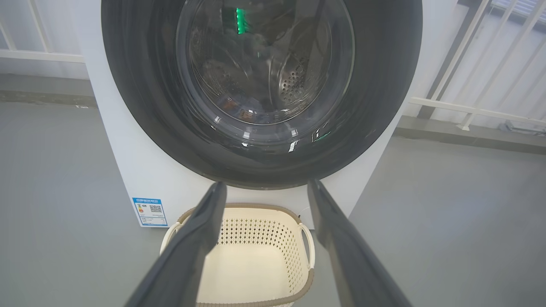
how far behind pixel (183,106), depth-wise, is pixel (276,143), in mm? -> 58 mm.
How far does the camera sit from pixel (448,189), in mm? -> 886 mm.
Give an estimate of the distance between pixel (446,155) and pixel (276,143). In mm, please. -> 1224 mm.
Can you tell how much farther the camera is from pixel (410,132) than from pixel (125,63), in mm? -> 1016 mm.
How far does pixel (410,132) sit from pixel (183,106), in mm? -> 1391 mm.
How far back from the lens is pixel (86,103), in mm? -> 943 mm.
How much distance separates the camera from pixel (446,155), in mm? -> 1159 mm.
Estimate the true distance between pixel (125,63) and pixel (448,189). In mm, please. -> 1177 mm.
